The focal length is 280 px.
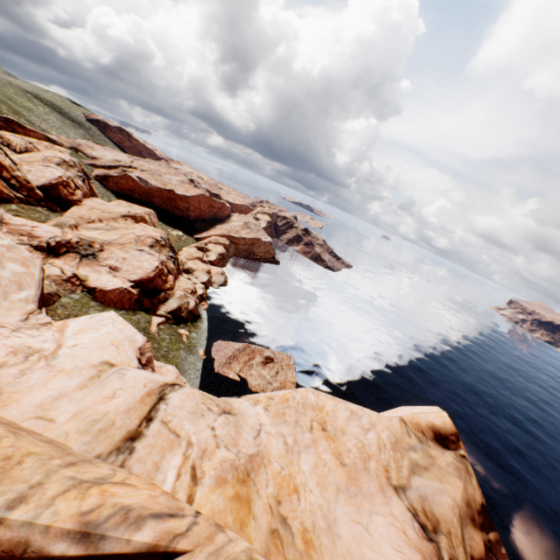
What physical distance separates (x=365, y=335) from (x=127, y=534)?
69032mm

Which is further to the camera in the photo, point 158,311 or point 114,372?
point 158,311

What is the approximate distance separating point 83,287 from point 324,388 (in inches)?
1462

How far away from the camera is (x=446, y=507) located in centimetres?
1054

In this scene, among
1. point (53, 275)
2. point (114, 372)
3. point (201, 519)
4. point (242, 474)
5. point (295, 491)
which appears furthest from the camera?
point (53, 275)

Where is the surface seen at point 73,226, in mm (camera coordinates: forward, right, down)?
(42281, -31116, -8126)

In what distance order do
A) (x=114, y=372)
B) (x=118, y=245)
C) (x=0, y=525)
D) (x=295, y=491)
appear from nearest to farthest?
(x=0, y=525), (x=295, y=491), (x=114, y=372), (x=118, y=245)

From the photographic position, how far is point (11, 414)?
7.45 metres

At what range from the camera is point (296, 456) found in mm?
9656

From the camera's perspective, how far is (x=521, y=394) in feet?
245

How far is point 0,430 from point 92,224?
171 feet

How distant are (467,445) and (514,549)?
1473 centimetres

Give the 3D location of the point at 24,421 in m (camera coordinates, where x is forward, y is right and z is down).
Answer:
(7.35, -6.69, 3.71)

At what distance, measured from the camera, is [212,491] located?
6.73 meters

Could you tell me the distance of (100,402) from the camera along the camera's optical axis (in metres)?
7.68

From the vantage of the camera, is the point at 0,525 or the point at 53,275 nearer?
the point at 0,525

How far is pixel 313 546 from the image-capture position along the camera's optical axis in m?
6.65

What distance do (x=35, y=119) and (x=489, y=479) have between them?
120477mm

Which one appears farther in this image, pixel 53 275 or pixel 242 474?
pixel 53 275

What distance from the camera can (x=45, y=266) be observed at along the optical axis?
112ft

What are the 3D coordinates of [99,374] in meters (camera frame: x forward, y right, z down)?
(10.07, -6.50, 3.41)

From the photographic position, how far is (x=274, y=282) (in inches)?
3000

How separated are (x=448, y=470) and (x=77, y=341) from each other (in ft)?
55.4
